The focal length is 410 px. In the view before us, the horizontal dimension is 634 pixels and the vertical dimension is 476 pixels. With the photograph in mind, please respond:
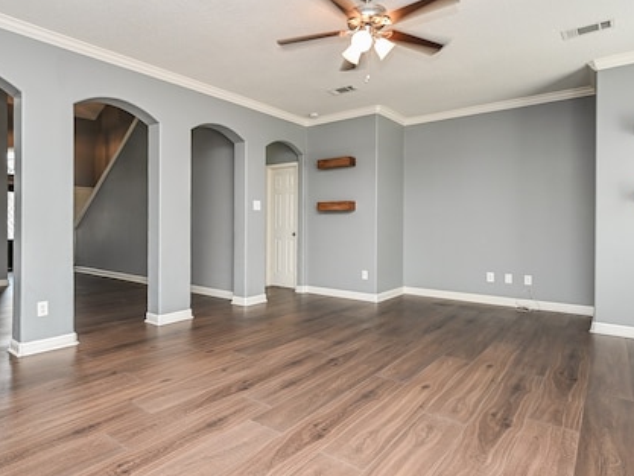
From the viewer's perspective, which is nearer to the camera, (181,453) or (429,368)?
(181,453)

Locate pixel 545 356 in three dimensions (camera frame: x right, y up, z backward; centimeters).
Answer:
(194, -101, -372)

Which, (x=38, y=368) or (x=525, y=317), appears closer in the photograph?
(x=38, y=368)

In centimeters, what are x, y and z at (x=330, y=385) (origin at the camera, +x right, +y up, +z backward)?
(8, -103, -291)

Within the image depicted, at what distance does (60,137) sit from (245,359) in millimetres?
2545

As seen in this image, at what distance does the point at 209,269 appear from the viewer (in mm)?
6347

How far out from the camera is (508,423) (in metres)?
2.46

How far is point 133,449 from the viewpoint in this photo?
2.00m

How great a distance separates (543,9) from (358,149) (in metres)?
3.08

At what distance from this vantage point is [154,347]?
3.63 meters

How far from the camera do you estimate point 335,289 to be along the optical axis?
6.32 meters

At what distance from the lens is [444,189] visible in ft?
20.7

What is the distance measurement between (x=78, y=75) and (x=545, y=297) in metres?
5.99

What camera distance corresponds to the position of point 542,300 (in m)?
5.63

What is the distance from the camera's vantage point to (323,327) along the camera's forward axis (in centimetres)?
448

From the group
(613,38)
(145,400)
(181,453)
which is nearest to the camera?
(181,453)

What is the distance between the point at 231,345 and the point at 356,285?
9.03 feet

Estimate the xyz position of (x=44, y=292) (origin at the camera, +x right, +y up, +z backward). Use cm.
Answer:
(-239, -48, -341)

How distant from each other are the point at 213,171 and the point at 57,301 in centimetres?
323

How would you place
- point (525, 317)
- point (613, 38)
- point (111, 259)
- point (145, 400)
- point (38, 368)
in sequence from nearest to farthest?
1. point (145, 400)
2. point (38, 368)
3. point (613, 38)
4. point (525, 317)
5. point (111, 259)

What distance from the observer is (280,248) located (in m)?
7.08

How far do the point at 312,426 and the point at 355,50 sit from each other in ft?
8.17

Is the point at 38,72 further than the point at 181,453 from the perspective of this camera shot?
Yes
